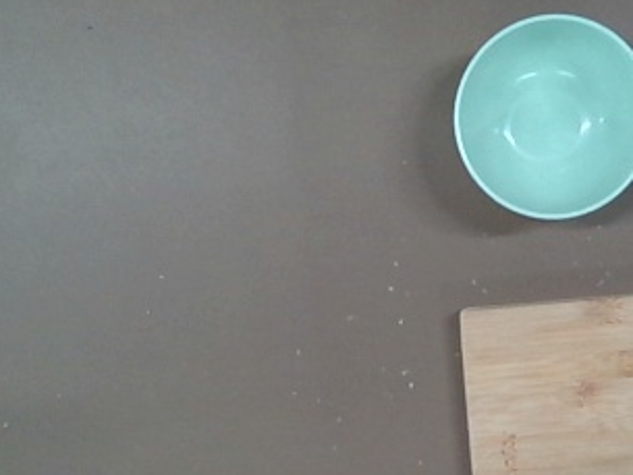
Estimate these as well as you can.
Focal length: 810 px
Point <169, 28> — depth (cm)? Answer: 55.7 centimetres
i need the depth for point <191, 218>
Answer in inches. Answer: 22.1 inches
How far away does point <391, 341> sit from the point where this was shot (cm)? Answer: 54.3 centimetres
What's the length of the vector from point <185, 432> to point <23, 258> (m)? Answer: 0.161 metres
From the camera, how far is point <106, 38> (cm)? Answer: 56.4 centimetres
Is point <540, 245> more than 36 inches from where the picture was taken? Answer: no
